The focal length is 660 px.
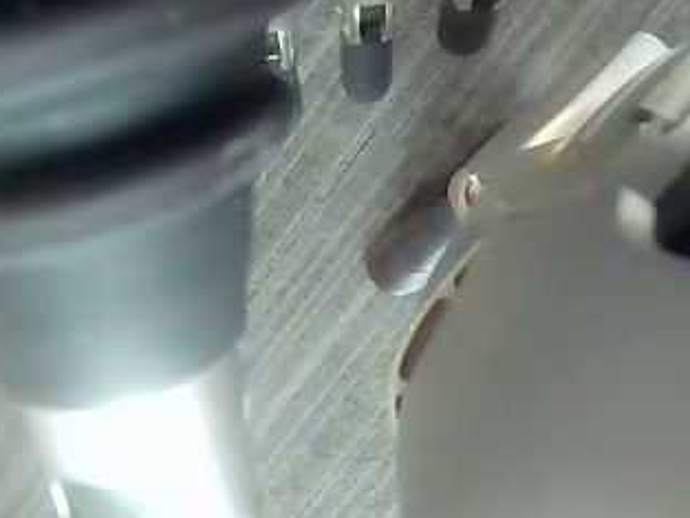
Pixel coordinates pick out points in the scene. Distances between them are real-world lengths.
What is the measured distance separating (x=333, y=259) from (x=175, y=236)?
1.881 ft

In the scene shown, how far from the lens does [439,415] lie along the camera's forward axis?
14.2 cm

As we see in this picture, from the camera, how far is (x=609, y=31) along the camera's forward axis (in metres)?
0.595

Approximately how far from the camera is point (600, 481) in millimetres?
103

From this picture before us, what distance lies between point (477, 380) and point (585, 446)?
32mm

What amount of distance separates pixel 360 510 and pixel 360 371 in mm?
137

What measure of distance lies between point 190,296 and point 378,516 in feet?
2.130

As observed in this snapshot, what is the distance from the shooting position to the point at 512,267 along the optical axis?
165mm

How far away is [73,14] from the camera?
1.71 inches

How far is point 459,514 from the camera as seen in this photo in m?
0.121

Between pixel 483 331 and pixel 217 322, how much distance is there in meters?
0.096

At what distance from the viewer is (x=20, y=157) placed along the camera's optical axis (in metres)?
0.047

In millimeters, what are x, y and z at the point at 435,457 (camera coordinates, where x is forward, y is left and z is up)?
(135, -17, -39)

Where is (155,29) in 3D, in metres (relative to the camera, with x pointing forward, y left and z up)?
(0.046, 0.014, 0.017)

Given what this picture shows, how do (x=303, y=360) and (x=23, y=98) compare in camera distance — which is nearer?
(x=23, y=98)

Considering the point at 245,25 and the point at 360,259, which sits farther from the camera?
the point at 360,259

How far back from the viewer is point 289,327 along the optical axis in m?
0.637

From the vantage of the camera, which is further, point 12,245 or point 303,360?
point 303,360

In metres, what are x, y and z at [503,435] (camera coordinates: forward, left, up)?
(0.122, -0.027, -0.030)

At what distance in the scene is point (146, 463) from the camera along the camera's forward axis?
0.066 m

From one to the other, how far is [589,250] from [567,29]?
50.9 centimetres
